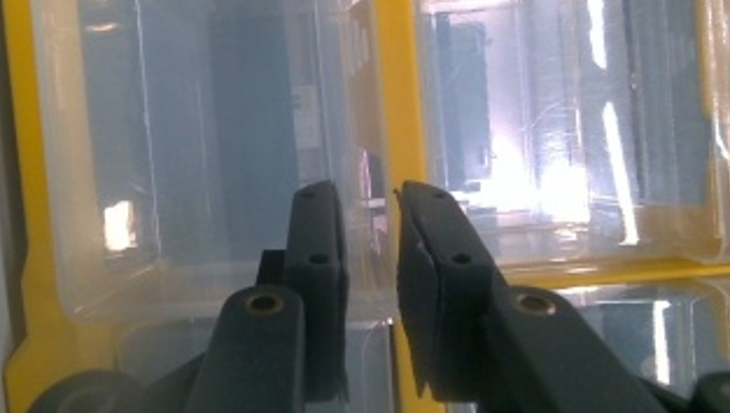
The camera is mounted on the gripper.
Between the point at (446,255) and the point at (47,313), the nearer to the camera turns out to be the point at (446,255).
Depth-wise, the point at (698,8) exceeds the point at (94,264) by 27 millimetres.
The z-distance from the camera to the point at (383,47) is 119 millimetres.
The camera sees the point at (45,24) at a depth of 128 millimetres.
